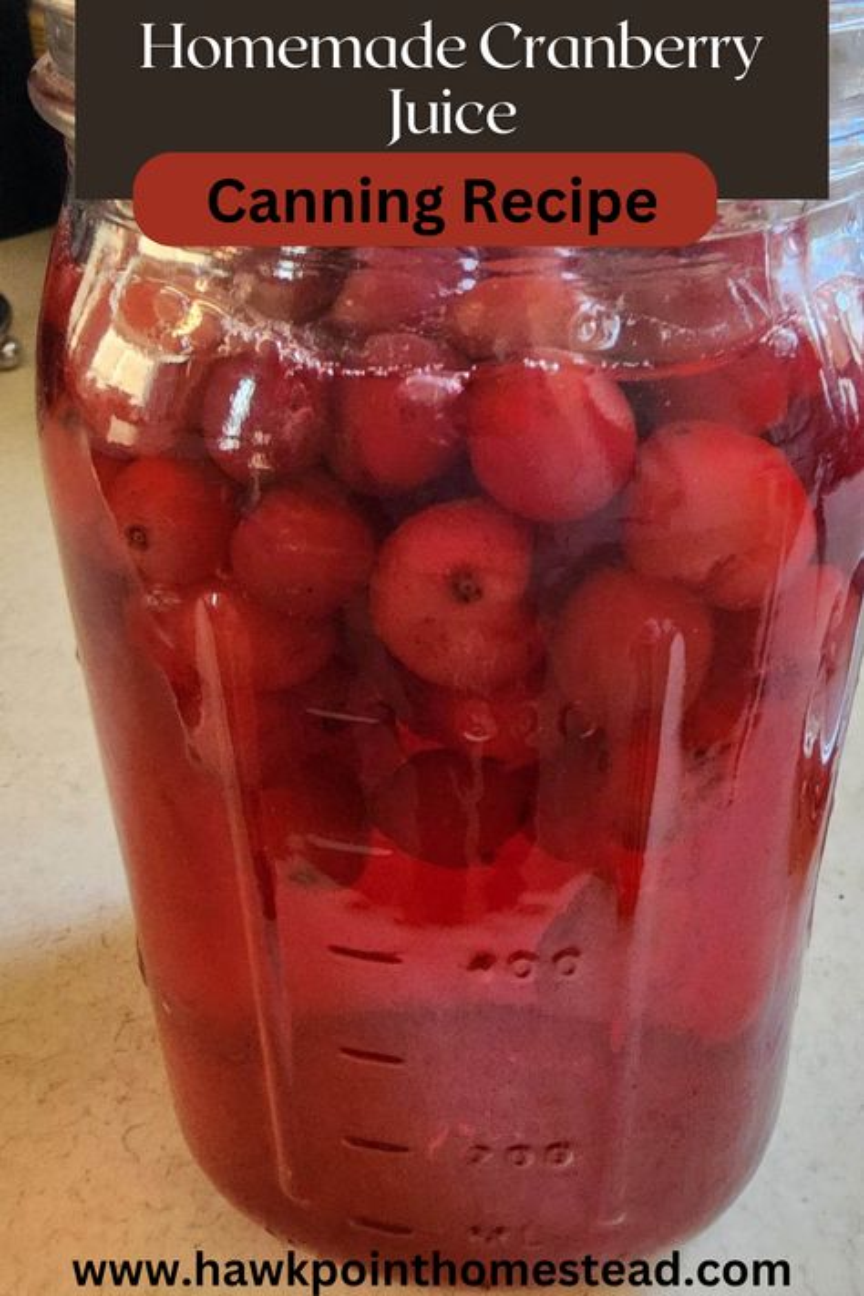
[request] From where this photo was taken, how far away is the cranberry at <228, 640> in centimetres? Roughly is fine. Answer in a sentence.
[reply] I'd estimate 27cm.
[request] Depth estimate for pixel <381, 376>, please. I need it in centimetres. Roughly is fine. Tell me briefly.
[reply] Somewhere near 25cm.
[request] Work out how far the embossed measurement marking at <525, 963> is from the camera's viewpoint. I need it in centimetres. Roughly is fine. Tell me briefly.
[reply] 29cm from the camera.
